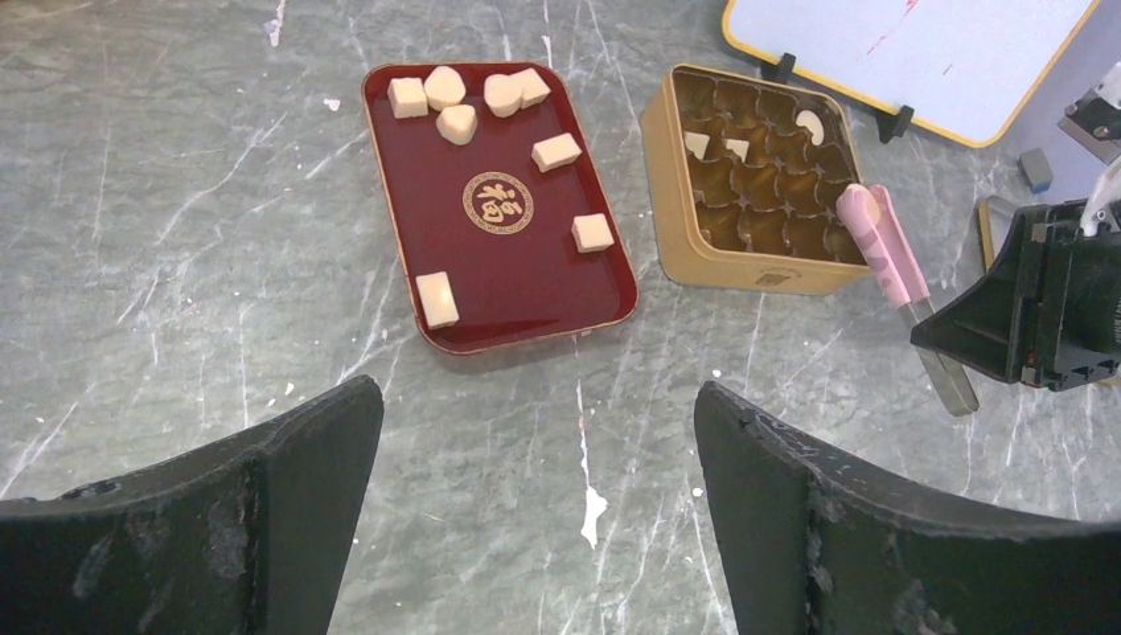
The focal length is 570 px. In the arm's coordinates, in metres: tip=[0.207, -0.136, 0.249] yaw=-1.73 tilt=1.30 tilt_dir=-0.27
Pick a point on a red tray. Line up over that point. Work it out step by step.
Red tray: at (534, 290)
Where the gripper would land: (414, 485)
Error right in the image ~ 0.073 m
Error up in the image ~ 0.144 m
Image right, in the arm's axes = (cos(yaw), sin(yaw)) = (cos(-1.73), sin(-1.73)) = (-0.159, -0.987)
Image up, in the arm's axes = (-sin(yaw), cos(yaw)) = (0.987, -0.159)
Move = error right * image right + error up * image up = 0.073 * (-0.159, -0.987) + 0.144 * (0.987, -0.159) = (0.131, -0.095) m
Goal = tip + move = (0.207, -0.136) + (0.131, -0.095) = (0.338, -0.231) m
Distance to move = sqrt(0.131**2 + (-0.095)**2) = 0.162 m
Lined up already (within 0.02 m)? 0.162 >= 0.02, so no
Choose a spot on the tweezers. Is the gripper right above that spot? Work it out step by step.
Tweezers: at (866, 211)
Where the gripper would land: (414, 485)
Error right in the image ~ 0.296 m
Error up in the image ~ 0.199 m
Image right, in the arm's axes = (cos(yaw), sin(yaw)) = (cos(-1.73), sin(-1.73)) = (-0.159, -0.987)
Image up, in the arm's axes = (-sin(yaw), cos(yaw)) = (0.987, -0.159)
Move = error right * image right + error up * image up = 0.296 * (-0.159, -0.987) + 0.199 * (0.987, -0.159) = (0.149, -0.324) m
Goal = tip + move = (0.207, -0.136) + (0.149, -0.324) = (0.356, -0.460) m
Distance to move = sqrt(0.149**2 + (-0.324)**2) = 0.357 m
Lined up (within 0.02 m)? 0.357 >= 0.02, so no
